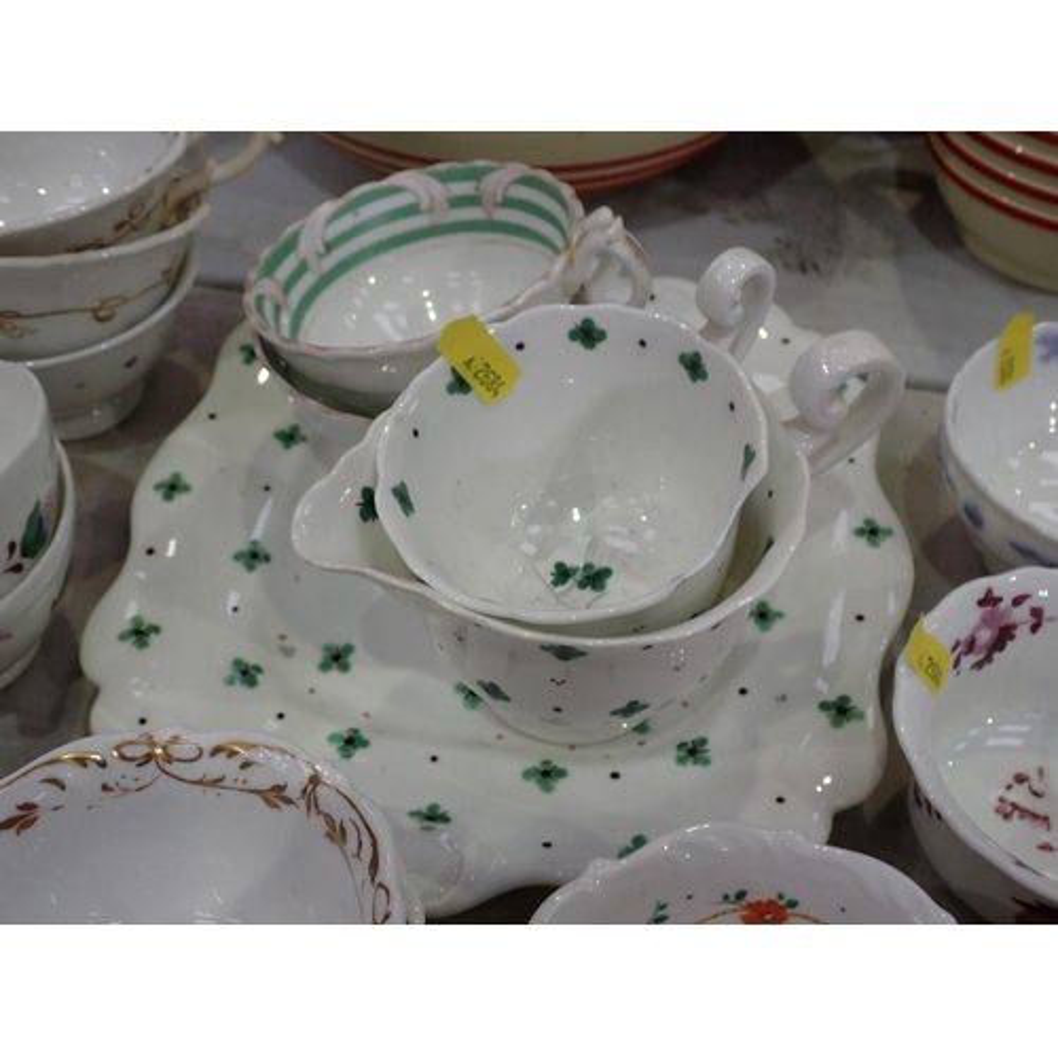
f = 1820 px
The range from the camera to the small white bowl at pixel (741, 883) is 17.3 inches.
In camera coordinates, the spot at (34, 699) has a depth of 20.7 inches.
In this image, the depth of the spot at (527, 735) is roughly 19.3 inches.
